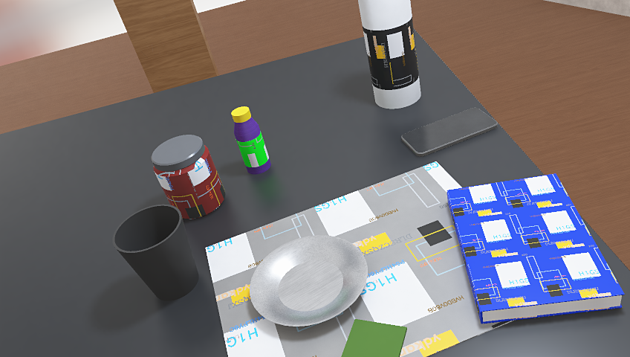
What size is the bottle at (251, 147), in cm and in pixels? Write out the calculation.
Real size: about 11.9 cm
Edges: (238, 107), (260, 173)
Size in the image = sqrt((260 - 238)^2 + (173 - 107)^2) = 70 px
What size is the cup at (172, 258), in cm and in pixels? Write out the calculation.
Real size: about 12.8 cm
Edges: (134, 213), (195, 285)
Size in the image = sqrt((195 - 134)^2 + (285 - 213)^2) = 94 px
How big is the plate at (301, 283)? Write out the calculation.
Real size: about 15.2 cm
Edges: (254, 307), (362, 253)
Size in the image = sqrt((362 - 254)^2 + (307 - 253)^2) = 121 px
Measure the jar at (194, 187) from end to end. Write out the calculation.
Real size: about 13.1 cm
Edges: (171, 139), (207, 214)
Size in the image = sqrt((207 - 171)^2 + (214 - 139)^2) = 83 px
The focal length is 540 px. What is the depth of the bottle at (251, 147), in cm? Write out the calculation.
Depth = focal length * real size / size in the image = 540 * 11.9 / 70 = 91.8 cm
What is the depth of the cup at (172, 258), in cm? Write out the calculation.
Depth = focal length * real size / size in the image = 540 * 12.8 / 94 = 73.5 cm
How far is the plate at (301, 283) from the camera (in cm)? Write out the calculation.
Depth = focal length * real size / size in the image = 540 * 15.2 / 121 = 67.8 cm
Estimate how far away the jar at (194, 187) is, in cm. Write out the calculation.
Depth = focal length * real size / size in the image = 540 * 13.1 / 83 = 85.2 cm
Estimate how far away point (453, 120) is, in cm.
91.7
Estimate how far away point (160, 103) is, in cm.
126.2
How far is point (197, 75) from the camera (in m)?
2.78
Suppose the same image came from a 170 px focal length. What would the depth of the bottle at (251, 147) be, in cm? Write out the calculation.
Depth = focal length * real size / size in the image = 170 * 11.9 / 70 = 28.9 cm
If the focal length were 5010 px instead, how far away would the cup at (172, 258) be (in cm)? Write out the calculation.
Depth = focal length * real size / size in the image = 5010 * 12.8 / 94 = 682.2 cm
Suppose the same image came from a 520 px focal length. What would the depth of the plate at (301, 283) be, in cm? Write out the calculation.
Depth = focal length * real size / size in the image = 520 * 15.2 / 121 = 65.3 cm
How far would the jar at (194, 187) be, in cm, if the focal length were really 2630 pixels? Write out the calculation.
Depth = focal length * real size / size in the image = 2630 * 13.1 / 83 = 415.1 cm
